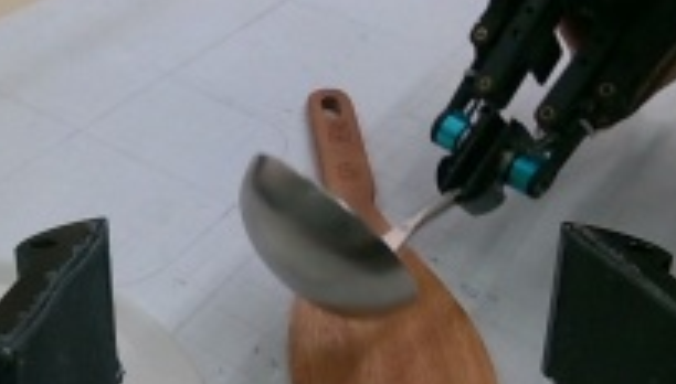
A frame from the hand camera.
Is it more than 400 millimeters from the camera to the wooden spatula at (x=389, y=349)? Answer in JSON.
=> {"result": false}
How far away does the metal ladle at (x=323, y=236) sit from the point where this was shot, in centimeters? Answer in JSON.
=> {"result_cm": 22.7}
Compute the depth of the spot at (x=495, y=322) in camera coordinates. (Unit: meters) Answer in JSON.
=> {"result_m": 0.297}
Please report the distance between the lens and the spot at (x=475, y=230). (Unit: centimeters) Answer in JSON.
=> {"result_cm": 34.1}
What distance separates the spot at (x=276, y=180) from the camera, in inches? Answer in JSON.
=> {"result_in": 8.9}
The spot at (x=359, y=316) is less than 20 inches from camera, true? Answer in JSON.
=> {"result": true}
